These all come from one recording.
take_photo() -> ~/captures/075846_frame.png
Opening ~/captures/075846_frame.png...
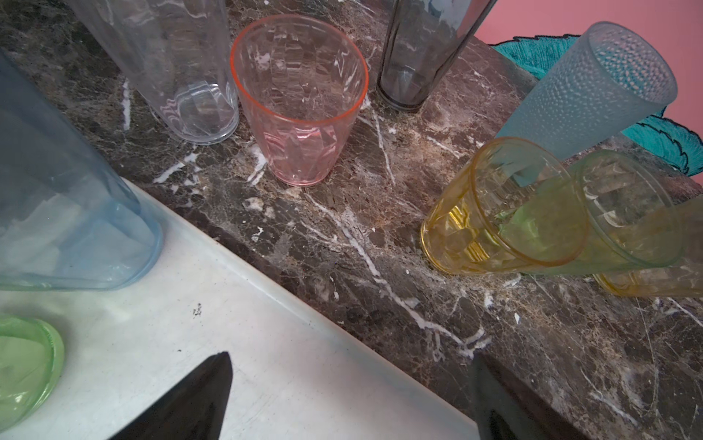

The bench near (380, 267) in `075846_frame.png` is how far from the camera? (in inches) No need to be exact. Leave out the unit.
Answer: 9
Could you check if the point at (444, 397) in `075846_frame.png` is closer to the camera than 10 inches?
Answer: Yes.
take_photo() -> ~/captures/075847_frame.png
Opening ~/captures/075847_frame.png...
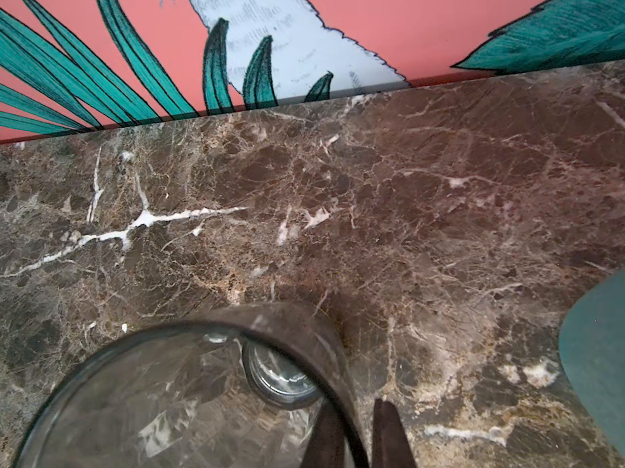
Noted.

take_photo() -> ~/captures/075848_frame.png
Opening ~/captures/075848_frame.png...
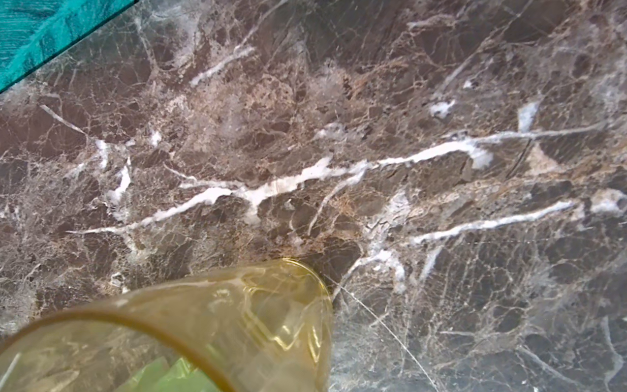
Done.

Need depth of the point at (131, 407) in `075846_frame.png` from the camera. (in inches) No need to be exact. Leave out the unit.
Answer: 6
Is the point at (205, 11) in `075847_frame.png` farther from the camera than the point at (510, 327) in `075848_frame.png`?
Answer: Yes.
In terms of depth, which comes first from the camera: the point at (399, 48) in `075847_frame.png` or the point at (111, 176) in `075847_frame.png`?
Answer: point at (399, 48) in `075847_frame.png`
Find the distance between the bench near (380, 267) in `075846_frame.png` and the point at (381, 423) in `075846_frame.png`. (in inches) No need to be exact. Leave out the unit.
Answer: 4
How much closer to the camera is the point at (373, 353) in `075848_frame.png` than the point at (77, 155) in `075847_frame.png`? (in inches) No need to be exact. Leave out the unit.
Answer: 7
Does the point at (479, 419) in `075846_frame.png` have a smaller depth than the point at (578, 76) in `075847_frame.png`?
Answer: Yes.
